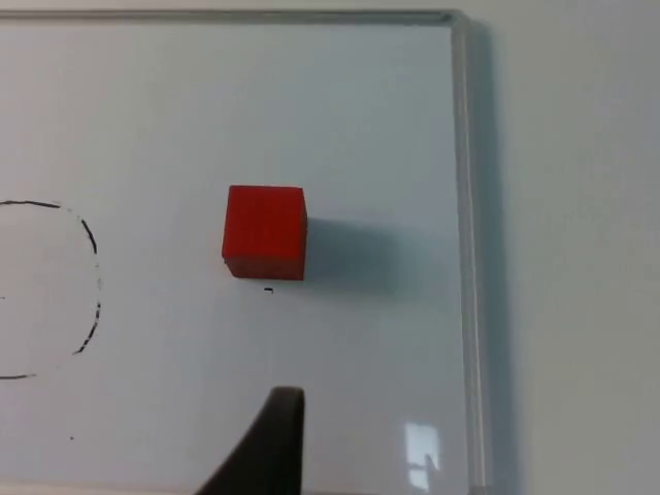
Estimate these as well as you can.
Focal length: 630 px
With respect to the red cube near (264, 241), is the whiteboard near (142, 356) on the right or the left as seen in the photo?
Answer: left
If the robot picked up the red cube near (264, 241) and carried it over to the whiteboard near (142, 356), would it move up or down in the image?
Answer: down
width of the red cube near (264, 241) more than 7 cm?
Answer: no
